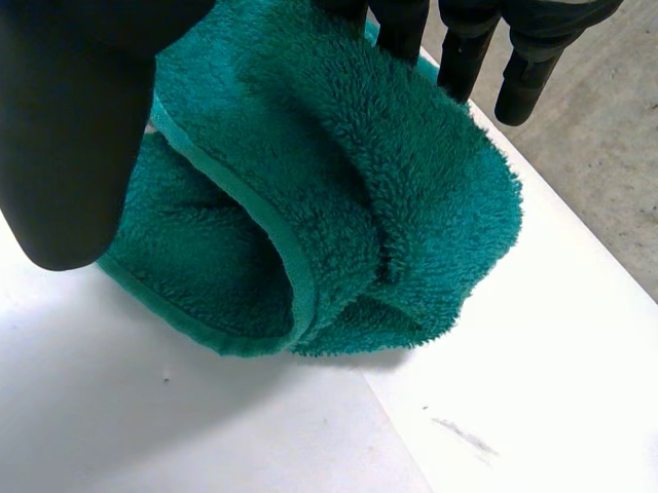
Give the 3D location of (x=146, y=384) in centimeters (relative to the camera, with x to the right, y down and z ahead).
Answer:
(-5.7, 4.6, 12.9)

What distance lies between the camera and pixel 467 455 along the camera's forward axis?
0.185 metres

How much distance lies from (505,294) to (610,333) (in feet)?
0.490

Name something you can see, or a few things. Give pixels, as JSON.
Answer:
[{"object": "green towel", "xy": [329, 194]}]

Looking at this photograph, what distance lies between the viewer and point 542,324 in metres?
0.296

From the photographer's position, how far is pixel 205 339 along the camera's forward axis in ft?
0.468

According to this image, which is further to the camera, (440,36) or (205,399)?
(440,36)

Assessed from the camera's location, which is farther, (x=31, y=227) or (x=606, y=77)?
(x=606, y=77)

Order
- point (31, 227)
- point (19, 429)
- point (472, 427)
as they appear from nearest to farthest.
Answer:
point (31, 227), point (19, 429), point (472, 427)

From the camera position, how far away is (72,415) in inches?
4.55

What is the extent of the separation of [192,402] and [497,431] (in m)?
0.154

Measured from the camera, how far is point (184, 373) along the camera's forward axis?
13.8 centimetres

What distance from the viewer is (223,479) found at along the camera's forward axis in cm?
12.7

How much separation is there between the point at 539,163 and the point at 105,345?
2.086 ft

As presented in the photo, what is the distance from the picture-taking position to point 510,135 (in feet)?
2.078

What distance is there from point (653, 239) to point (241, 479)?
23.97 inches

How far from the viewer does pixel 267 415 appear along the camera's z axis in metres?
0.146

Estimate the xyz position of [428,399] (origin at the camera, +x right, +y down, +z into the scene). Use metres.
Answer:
(0.049, 0.074, 0.192)
